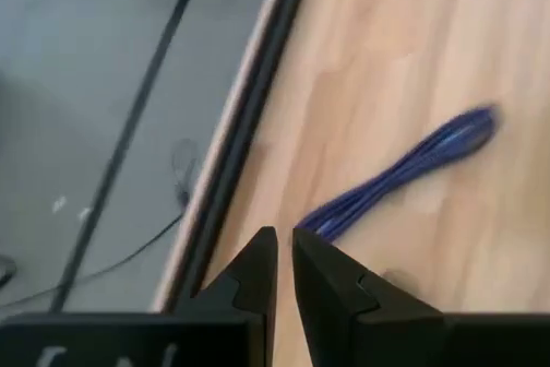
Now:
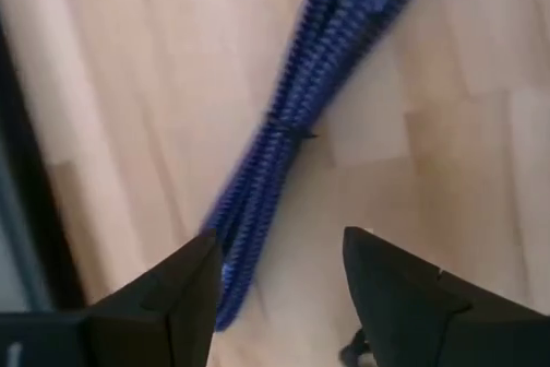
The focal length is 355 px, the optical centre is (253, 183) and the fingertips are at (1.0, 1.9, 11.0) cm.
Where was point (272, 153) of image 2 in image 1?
[378, 188]
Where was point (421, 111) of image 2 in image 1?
[451, 200]
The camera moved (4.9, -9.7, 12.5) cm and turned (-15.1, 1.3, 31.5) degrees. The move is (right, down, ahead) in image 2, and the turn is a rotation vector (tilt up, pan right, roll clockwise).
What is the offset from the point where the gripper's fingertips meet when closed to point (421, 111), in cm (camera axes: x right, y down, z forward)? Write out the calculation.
Same point in image 1: (451, 200)
Lens distortion: small
Corrected for the turn = (451, 200) rotated by (15.1, -1.3, -31.5) degrees = (406, -1)
Parallax in y = -1 - 111 = -112 px
Pixels from centre = -1 - 183 = -184 px
Depth = (focal length * move down - pixels from centre * move ahead) / parallax = (355 * (-9.7) - (-184) * 12.5) / (-112) = (-3443.5 - (-2300)) / (-112) = -1143.5 / (-112) = 10.2 cm
Right of the camera = (x - centre x) * depth / focal length = (421 - 253) * 10.2 / 355 = 4.8 cm
Down from the camera = (y - centre y) * depth / focal length = (111 - 183) * 10.2 / 355 = -2.1 cm
From the fingertips = (right, down, depth) - fingertips = (4.8, -2.1, 10.2) - (1.0, 1.9, 11.0) = (3.8, -4.0, -0.8) cm
Between the fingers? no
